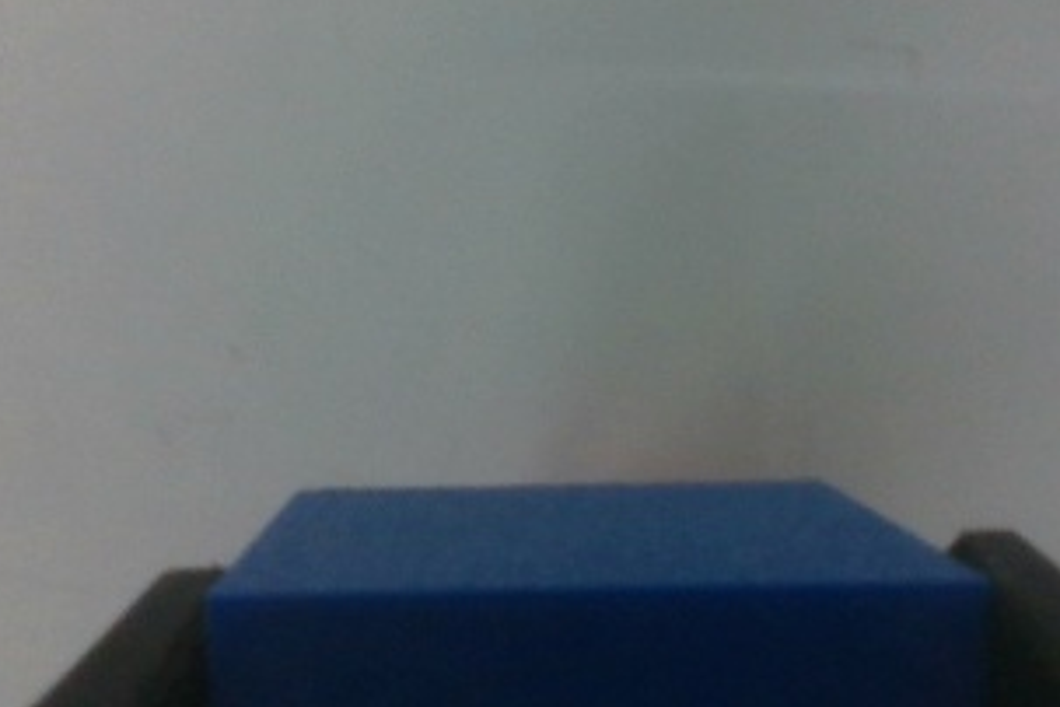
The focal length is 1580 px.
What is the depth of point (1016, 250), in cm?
31.3
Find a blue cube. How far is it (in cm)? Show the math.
Position in the image: (610, 694)
Opposite edges: (211, 693), (984, 693)
Span in pixels = 984 - 211 = 773 px
Actual span ≈ 5.2 cm
Depth = focal length × actual span / span in pixels = 1580 × 5.2 / 773 = 10.6 cm
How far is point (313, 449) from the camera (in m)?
0.299
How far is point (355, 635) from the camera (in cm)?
10.7
